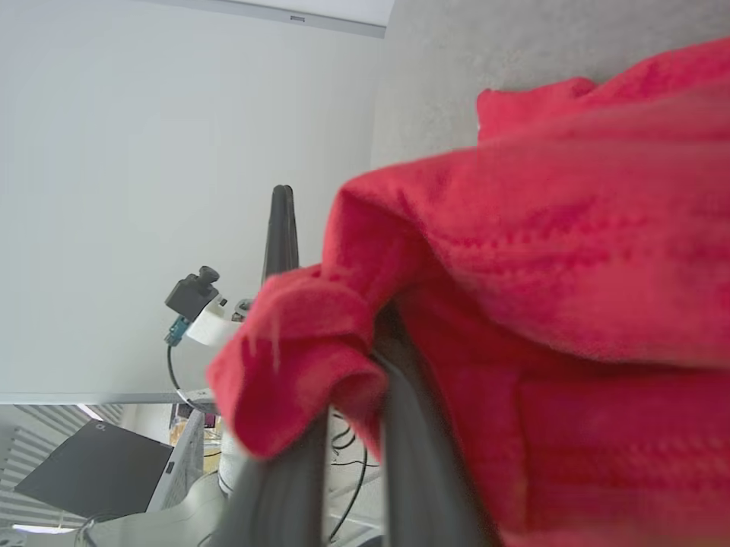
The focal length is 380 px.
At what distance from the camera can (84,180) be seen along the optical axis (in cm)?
70.1

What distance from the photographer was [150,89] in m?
0.692

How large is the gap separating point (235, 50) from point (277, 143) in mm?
193

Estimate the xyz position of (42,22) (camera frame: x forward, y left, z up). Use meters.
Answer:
(0.624, 0.589, 0.461)

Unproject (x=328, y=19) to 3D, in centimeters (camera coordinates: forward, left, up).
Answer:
(73.5, 7.5, 51.5)

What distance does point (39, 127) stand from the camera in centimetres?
66.3

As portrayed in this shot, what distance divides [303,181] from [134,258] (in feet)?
1.263

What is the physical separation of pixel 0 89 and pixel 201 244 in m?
0.456

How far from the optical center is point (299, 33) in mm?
732

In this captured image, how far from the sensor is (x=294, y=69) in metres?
0.747

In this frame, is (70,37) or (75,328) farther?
(75,328)

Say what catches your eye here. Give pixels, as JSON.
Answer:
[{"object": "red fabric", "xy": [591, 267]}]

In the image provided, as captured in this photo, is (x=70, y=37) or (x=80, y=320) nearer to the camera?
(x=70, y=37)

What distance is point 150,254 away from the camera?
753mm

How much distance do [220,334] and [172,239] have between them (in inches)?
21.73

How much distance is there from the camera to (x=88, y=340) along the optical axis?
29.89 inches

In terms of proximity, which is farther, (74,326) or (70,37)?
(74,326)

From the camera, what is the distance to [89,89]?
0.667m
